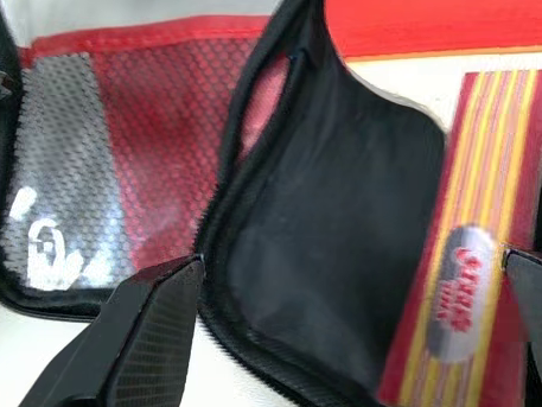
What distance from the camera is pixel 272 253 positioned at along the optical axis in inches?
6.02

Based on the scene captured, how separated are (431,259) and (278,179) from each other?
2.56 inches

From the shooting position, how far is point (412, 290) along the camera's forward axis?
117 millimetres

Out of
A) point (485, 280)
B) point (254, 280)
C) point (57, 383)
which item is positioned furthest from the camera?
point (254, 280)

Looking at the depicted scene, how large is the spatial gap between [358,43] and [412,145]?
4.2 centimetres

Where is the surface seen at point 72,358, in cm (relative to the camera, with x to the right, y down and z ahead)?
(-2.7, 2.2, 6.6)

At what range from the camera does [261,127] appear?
0.562ft

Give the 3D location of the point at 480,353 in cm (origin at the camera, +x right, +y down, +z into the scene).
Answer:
(4.8, 3.4, 10.1)

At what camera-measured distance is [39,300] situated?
0.20 m

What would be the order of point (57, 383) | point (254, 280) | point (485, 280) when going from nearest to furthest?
point (57, 383) → point (485, 280) → point (254, 280)

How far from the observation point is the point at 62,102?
218 millimetres

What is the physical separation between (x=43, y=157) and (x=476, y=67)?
180mm

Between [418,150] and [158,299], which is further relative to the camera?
[418,150]

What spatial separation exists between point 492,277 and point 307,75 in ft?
0.32

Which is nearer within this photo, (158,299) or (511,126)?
(158,299)

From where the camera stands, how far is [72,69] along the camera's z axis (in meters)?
0.22

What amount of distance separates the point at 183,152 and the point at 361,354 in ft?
0.34

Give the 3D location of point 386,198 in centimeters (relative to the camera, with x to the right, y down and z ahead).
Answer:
(3.4, -0.1, 13.8)

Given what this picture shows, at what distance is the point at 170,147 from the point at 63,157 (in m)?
0.05

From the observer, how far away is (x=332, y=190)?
15.1 cm

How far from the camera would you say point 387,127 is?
0.15 metres

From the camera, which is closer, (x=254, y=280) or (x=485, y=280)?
(x=485, y=280)

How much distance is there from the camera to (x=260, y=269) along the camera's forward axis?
0.15 m
